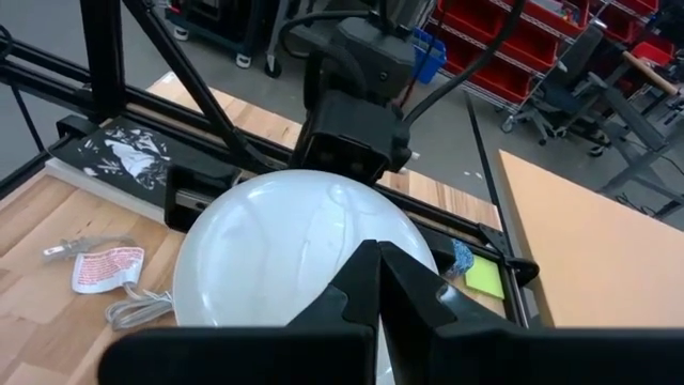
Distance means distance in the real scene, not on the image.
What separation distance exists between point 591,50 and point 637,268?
9.471 feet

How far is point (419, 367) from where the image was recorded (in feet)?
0.212

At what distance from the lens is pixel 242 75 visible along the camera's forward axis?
6.749ft

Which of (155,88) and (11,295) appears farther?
(155,88)

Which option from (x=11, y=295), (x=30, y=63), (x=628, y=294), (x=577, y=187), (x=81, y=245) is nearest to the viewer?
(x=11, y=295)

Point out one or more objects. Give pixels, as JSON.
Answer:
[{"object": "globe", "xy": [320, 231]}]

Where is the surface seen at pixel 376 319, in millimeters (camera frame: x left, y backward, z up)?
(-6, -61, -23)

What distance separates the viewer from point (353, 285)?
0.238ft

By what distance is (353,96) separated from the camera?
0.254m

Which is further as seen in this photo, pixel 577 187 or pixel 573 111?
pixel 573 111

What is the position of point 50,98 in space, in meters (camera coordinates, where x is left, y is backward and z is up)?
(0.427, -0.490, 0.136)

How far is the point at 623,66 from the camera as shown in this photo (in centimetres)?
297.6

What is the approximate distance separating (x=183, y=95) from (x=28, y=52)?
0.714 feet

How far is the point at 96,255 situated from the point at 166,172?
0.443 feet

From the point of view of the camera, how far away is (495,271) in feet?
1.979

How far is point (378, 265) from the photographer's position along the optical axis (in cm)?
8.5

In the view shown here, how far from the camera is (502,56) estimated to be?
2.657 meters

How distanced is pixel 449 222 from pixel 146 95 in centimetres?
55.5
